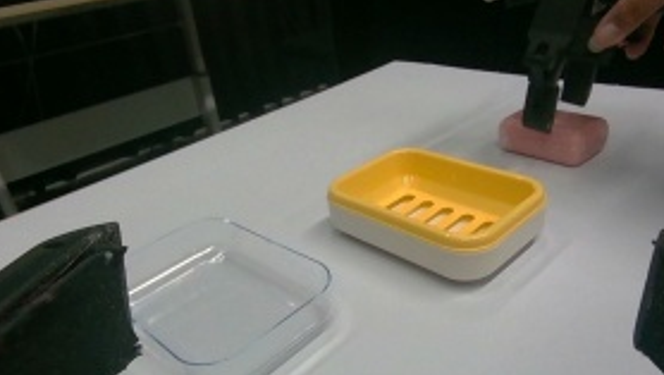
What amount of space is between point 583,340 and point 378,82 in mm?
510

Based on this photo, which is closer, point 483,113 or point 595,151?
point 595,151

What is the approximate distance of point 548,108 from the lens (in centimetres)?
40.3

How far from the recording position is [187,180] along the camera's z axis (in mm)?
496

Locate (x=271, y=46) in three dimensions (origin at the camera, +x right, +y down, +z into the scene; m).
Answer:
(-0.256, -0.589, 2.234)

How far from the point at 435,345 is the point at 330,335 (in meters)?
0.06

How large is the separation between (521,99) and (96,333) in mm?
576

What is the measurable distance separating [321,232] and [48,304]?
1.039 feet

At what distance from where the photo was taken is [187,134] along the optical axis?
2.08m

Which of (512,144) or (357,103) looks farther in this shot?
(357,103)

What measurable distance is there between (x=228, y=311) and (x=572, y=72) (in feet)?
1.14

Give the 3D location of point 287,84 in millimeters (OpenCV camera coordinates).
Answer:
(-195, -450, 2335)

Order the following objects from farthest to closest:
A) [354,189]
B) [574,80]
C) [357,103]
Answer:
[357,103], [574,80], [354,189]

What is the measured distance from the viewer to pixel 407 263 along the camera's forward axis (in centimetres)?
33.3

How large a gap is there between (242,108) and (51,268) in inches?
87.75

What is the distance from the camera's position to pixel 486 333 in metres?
0.27

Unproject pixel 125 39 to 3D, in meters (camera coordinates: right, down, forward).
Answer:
(-0.723, -0.516, 1.859)

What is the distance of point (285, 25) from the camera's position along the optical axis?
7.345 ft

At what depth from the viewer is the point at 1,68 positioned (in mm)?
1655

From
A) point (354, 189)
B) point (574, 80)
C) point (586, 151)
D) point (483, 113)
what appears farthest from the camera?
point (483, 113)

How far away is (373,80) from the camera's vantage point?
732mm

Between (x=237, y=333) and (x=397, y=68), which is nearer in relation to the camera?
(x=237, y=333)

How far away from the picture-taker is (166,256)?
1.145ft
